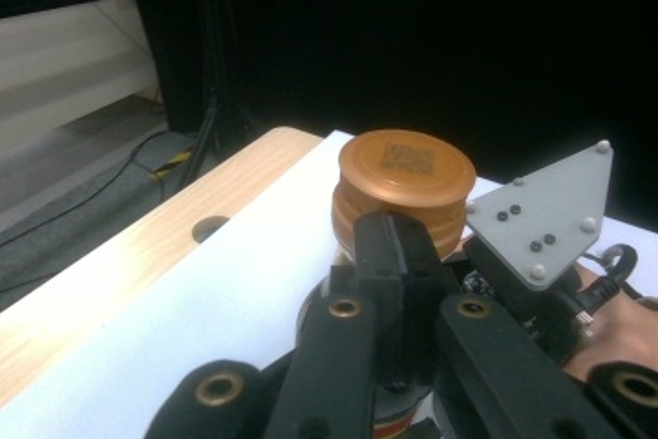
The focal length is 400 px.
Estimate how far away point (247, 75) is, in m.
1.24
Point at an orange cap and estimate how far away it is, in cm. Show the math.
Location: (408, 174)
Edges: (335, 192), (466, 194)
Apparent span = √((466 - 335)² + (194 - 192)²) = 131 px
Real span ≈ 3.7 cm
Distance = focal length · real span / apparent span = 400 · 3.7 / 131 = 11.3 cm
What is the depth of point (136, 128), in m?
1.79
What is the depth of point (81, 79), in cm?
134.7
